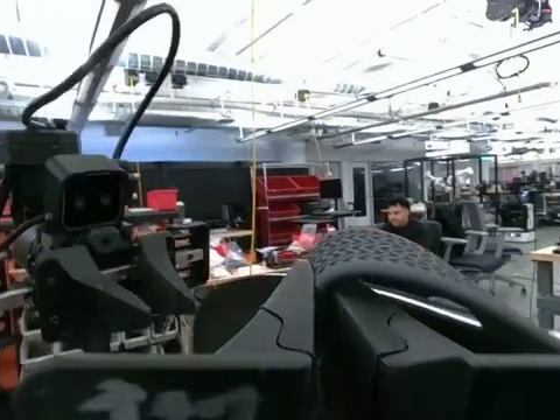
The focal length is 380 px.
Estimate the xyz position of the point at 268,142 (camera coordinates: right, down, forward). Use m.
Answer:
(-0.167, -0.997, 5.606)

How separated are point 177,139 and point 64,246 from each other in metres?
5.091

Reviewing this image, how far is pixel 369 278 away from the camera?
82 millimetres

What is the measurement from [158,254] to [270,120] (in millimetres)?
5276

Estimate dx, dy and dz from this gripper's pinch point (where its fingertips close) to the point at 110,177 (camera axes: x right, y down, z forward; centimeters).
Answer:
(-13.7, -4.3, 16.9)

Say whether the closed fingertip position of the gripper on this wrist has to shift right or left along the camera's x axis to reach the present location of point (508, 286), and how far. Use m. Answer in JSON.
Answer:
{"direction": "right", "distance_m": 2.531}

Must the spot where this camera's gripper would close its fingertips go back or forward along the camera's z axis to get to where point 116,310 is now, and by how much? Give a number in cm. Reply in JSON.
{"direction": "forward", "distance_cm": 11.0}

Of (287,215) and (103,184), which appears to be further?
(287,215)

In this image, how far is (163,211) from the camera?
2317mm

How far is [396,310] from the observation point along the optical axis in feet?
0.236

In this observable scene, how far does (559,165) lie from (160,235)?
19.339 ft

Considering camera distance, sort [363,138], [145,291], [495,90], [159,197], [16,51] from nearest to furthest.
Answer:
[145,291] → [159,197] → [16,51] → [495,90] → [363,138]

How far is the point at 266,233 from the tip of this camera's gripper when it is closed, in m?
5.233

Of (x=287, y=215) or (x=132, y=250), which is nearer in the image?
(x=132, y=250)

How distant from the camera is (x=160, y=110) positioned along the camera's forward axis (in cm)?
488.3

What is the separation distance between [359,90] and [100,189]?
17.934 ft

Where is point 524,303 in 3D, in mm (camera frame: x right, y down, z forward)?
(2431, 935, 3702)

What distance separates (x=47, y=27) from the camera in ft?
10.578

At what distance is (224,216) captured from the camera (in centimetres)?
522.3

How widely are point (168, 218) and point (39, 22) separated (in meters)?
2.290

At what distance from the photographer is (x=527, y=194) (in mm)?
4936

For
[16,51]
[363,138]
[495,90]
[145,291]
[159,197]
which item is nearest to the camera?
[145,291]

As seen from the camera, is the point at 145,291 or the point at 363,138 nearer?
the point at 145,291

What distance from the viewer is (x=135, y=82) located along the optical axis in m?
4.652

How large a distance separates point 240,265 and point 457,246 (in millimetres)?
2247

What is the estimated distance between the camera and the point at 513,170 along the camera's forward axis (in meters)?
5.160

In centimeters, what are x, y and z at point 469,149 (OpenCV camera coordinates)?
(278.1, -88.2, 549.6)
